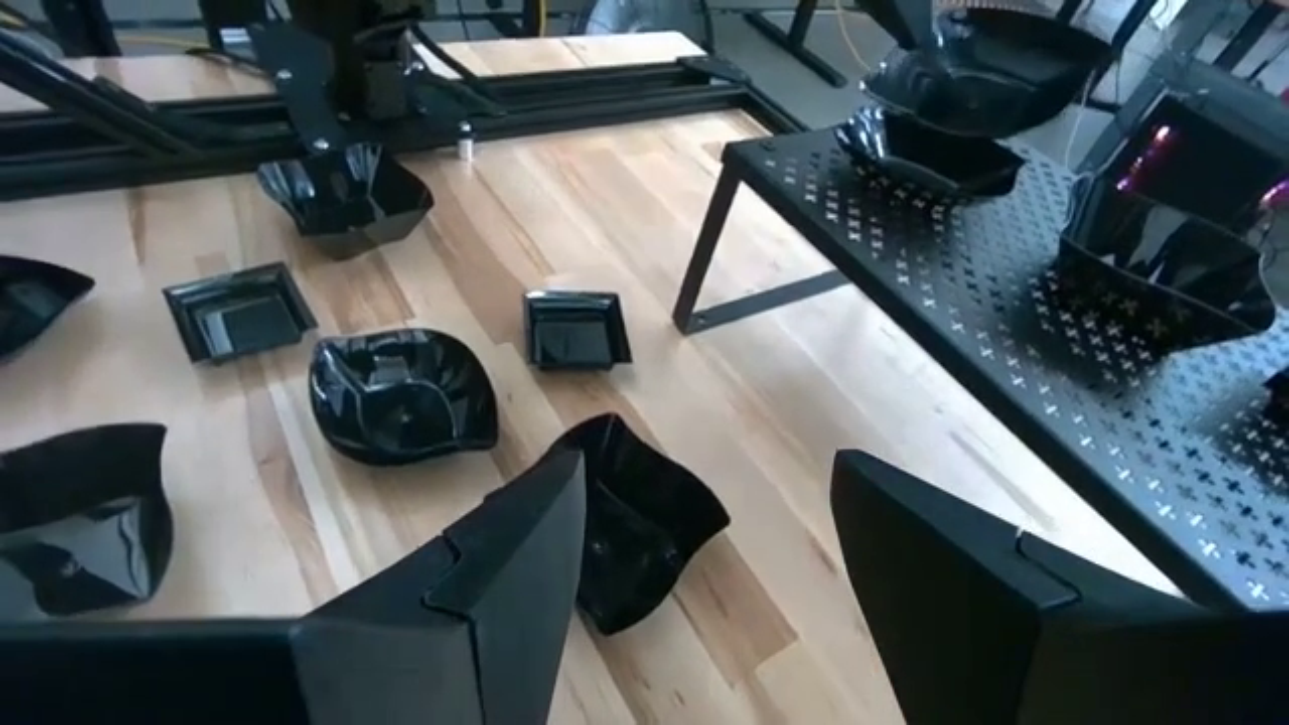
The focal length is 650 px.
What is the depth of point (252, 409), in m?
0.338
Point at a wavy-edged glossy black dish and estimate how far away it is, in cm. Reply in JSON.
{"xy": [399, 389], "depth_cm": 35.0}
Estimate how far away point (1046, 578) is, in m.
0.063
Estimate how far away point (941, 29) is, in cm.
33.1
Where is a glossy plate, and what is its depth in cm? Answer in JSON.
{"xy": [43, 284], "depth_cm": 34.1}
